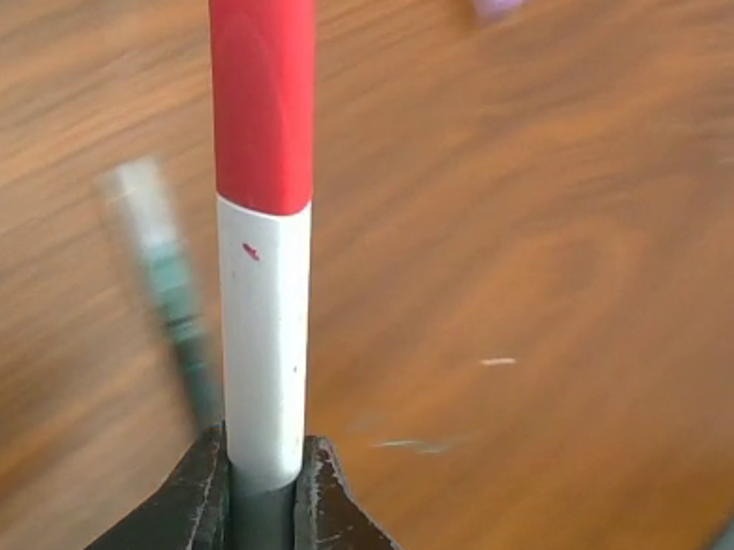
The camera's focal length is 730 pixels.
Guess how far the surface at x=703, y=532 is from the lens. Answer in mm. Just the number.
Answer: 390
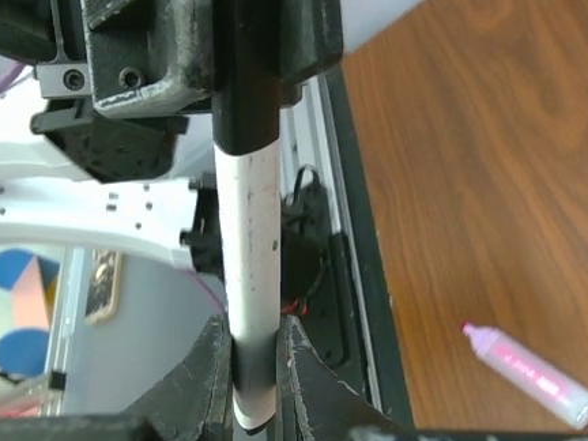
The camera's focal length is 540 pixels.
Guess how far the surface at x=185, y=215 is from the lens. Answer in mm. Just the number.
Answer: 415
